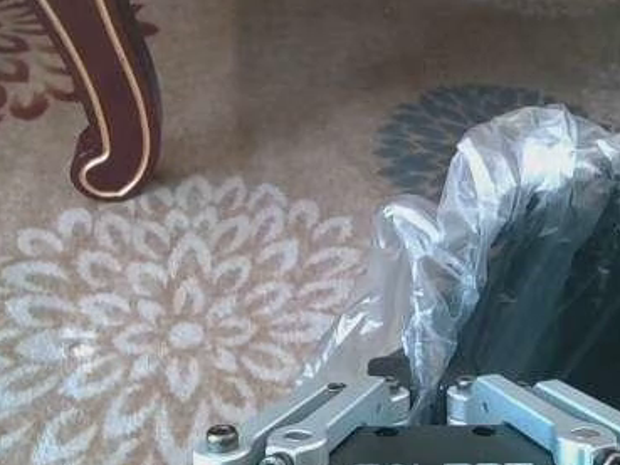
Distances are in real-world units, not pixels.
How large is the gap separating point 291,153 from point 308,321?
263 mm

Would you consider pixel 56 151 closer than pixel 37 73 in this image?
Yes

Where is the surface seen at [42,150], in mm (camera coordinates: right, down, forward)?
(-311, -97, 816)

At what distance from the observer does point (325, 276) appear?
69.5 centimetres

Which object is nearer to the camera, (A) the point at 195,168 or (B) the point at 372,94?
(A) the point at 195,168

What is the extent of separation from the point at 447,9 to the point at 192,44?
1.523 ft

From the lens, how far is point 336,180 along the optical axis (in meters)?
0.806

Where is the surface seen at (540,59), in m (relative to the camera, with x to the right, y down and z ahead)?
(0.380, -0.287, 1.056)

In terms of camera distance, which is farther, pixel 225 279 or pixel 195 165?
pixel 195 165

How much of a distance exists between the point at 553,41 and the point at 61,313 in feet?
2.930

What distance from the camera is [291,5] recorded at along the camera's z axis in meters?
1.126

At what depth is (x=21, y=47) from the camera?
0.973 meters

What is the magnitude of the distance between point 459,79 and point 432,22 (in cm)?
18.7

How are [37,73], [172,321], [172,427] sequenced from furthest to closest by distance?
[37,73] > [172,321] > [172,427]

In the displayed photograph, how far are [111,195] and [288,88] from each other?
1.023 ft

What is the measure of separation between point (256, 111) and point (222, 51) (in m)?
0.163

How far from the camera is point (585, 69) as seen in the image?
1042 millimetres

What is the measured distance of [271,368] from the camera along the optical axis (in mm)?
611

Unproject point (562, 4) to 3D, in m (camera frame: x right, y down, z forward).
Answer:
(0.482, -0.439, 1.214)

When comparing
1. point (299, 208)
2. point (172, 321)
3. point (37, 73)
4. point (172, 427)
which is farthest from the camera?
point (37, 73)

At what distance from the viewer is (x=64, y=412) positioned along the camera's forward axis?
575 millimetres

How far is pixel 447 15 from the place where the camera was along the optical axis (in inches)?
45.01

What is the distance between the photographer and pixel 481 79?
3.263 ft
